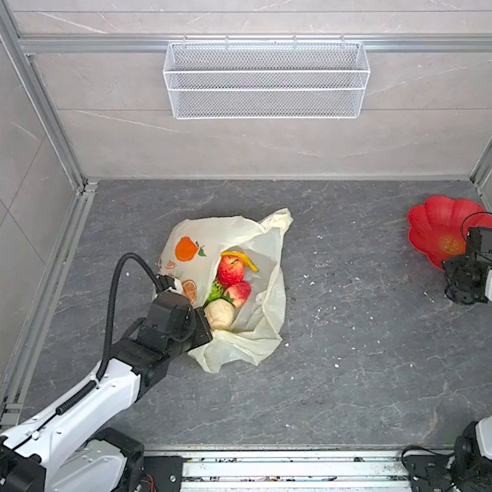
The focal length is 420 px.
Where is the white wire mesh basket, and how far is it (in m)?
(203, 83), 0.900 m
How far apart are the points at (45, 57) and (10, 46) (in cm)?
7.6
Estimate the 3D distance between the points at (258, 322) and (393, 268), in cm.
37.6
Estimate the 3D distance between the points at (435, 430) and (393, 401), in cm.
8.9
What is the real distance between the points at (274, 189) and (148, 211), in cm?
35.8
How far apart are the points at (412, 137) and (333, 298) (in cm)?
50.9
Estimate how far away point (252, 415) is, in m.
0.824
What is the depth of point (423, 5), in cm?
88.4
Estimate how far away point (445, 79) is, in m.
1.017
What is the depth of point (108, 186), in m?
1.222
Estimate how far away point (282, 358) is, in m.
0.893
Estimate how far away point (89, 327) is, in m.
0.945
